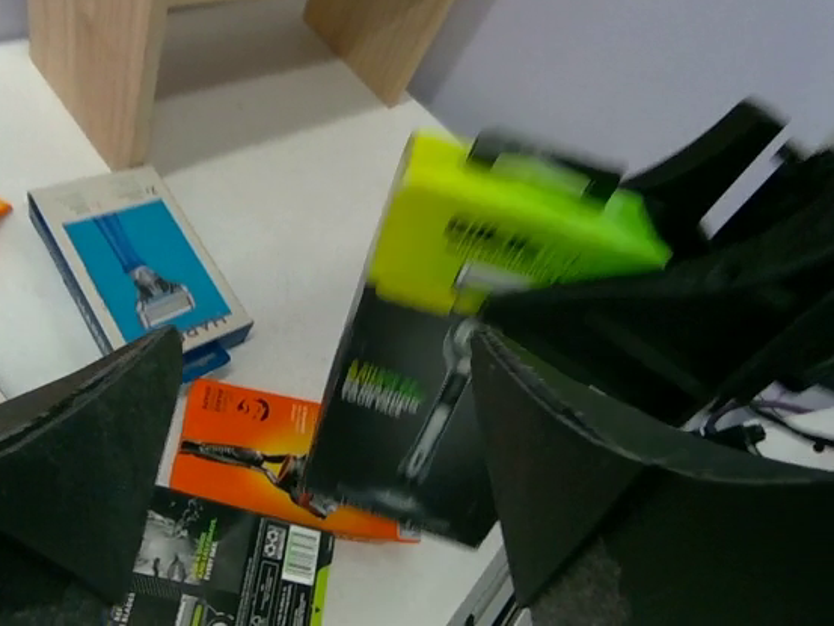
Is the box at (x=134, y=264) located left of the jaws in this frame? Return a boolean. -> True
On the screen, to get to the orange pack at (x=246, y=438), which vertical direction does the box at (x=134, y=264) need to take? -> Down.
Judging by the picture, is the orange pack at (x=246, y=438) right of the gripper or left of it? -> Left.
